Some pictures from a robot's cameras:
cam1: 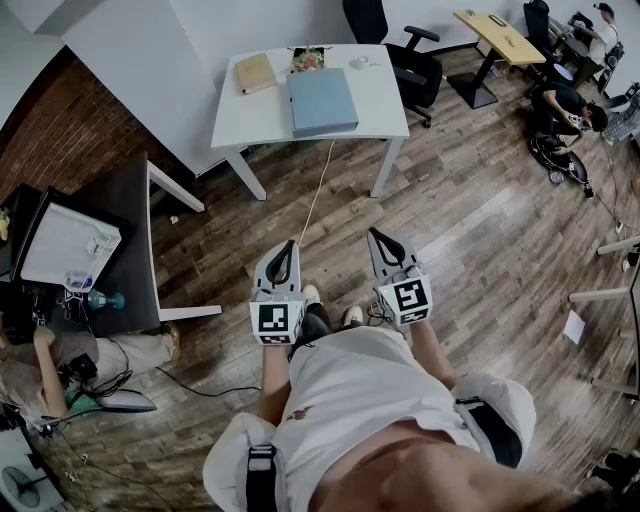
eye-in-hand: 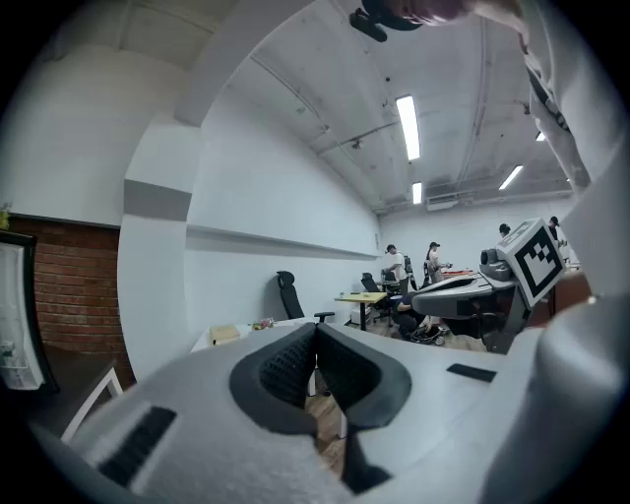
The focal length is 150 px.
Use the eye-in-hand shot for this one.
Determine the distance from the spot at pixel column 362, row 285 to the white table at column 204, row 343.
~3.53m

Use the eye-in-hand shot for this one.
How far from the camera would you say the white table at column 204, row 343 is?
~0.63m

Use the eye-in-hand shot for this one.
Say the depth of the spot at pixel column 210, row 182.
~0.93m

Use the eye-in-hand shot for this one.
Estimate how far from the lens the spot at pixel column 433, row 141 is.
~2.12m

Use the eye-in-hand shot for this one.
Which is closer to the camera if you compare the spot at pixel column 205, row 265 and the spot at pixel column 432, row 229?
The spot at pixel column 205, row 265

